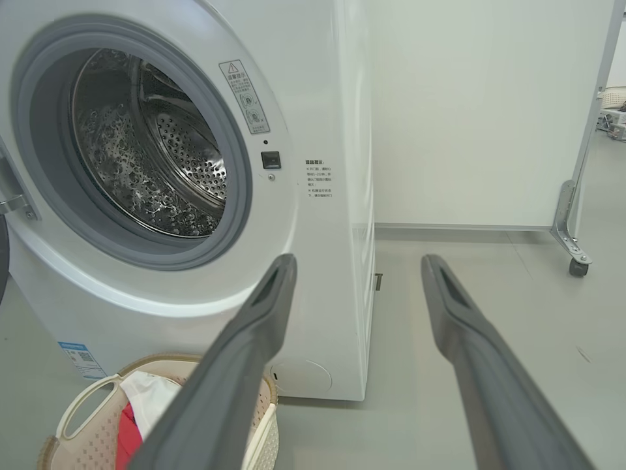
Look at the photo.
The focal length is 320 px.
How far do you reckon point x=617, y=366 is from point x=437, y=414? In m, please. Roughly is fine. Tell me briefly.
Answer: That's roughly 0.38 meters.
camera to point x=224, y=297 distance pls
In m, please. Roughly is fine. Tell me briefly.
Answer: 0.49 meters or so.
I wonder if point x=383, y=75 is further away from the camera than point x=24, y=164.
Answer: yes
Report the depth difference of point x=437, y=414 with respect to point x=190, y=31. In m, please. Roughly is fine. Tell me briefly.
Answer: It's 0.21 meters deeper.
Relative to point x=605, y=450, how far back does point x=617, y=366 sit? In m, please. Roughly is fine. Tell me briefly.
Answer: Point x=617, y=366 is farther by 0.12 meters.
